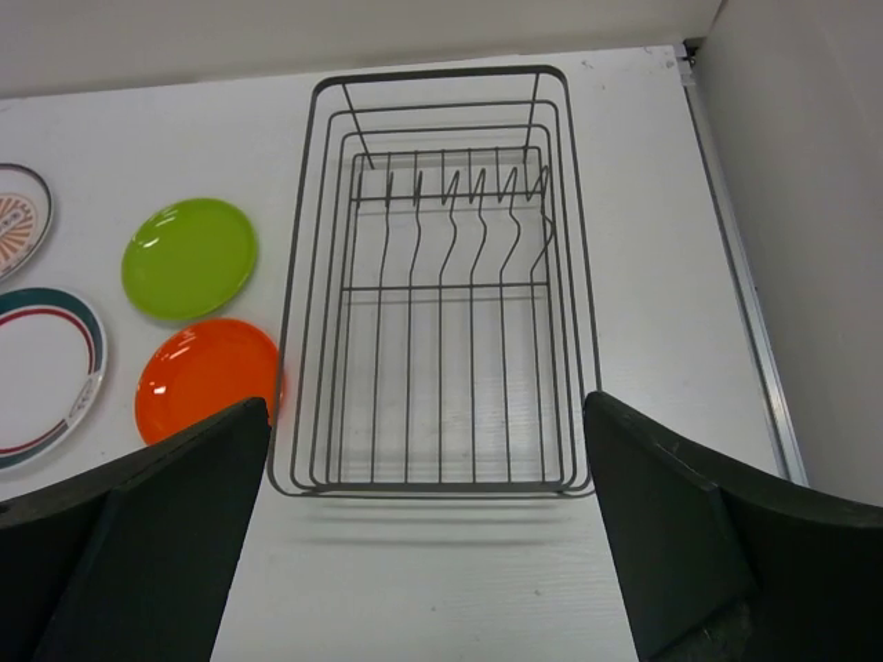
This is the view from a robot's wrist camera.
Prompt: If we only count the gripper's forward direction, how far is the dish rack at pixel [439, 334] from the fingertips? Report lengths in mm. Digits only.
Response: 269

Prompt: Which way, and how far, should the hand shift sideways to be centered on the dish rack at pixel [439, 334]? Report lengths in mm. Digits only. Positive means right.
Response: 2

